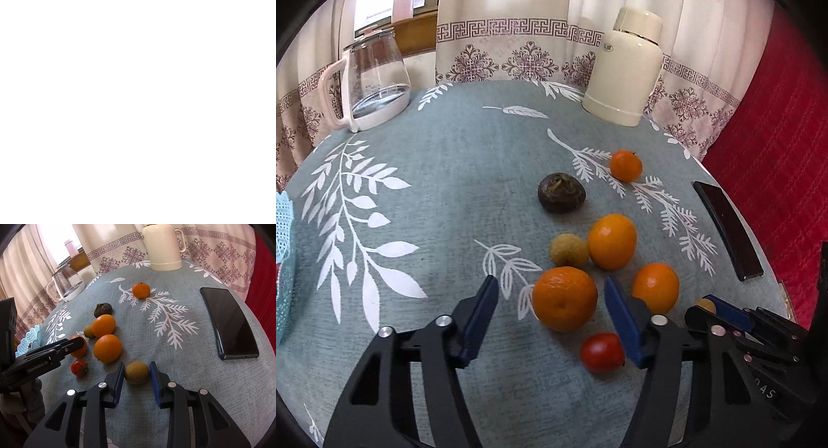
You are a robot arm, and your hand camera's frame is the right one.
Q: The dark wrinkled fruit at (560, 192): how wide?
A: Just about 1.7 inches.
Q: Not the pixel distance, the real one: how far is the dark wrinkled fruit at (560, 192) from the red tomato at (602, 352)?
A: ~4.9 inches
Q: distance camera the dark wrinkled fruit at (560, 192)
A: The depth is 6.9 inches.
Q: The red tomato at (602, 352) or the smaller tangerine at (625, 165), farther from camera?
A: Probably the smaller tangerine.
